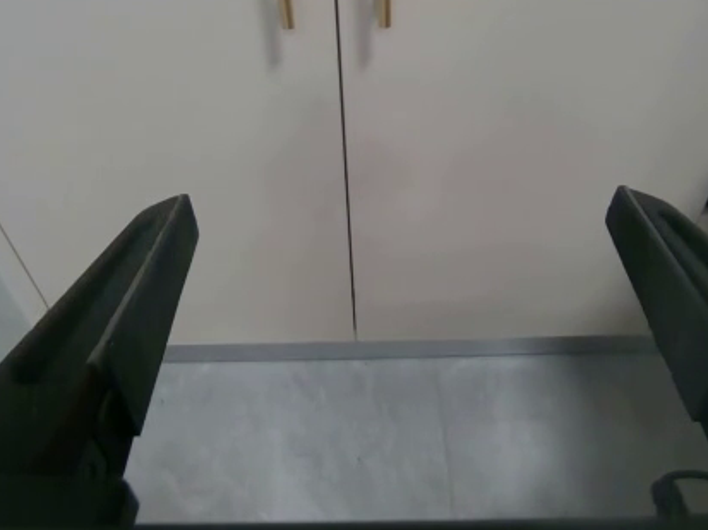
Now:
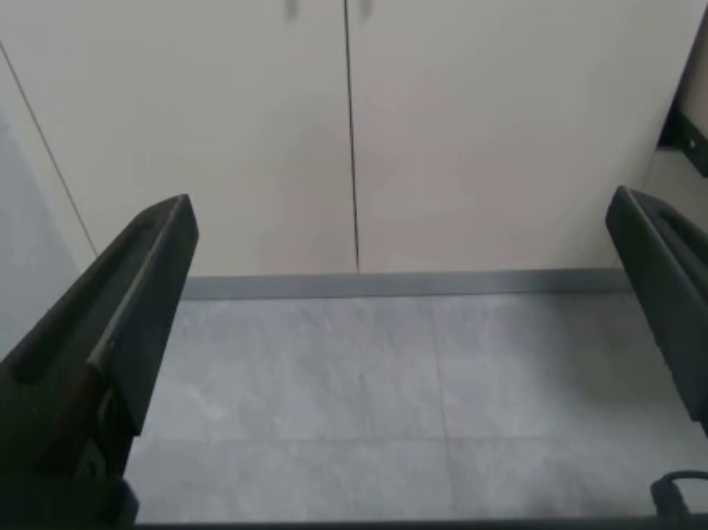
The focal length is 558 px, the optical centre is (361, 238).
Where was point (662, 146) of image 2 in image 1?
out of view
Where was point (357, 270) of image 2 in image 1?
[355, 338]
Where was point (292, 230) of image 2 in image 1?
[280, 297]
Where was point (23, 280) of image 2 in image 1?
out of view
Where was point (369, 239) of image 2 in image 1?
[368, 306]
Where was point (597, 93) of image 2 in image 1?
[638, 150]
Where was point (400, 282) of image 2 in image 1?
[403, 343]
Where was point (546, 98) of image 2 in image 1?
[577, 156]
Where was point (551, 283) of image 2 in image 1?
[573, 346]
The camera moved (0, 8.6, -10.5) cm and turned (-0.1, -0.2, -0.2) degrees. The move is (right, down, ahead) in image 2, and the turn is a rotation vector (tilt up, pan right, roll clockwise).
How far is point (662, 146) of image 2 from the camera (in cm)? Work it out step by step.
Same point in image 1: out of view, so can't triangulate
Depth ≈ 73.2 cm
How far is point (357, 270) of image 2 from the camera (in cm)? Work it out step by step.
Same point in image 1: (355, 338)
Lens distortion: small
Without the rotation = (355, 338) rotated by (0.1, 0.2, 0.2) degrees = (357, 337)
Disparity in y = 337 - 270 = 67 px
Pixels from centre = 337 - 238 = 99 px
Depth = (focal length · move down - pixels from centre · move ahead) / disparity = (558 · 8.6 - 99 · (-10.5)) / 67 = (4798.8 - (-1039.5)) / 67 = 5838.3 / 67 = 87.1 cm
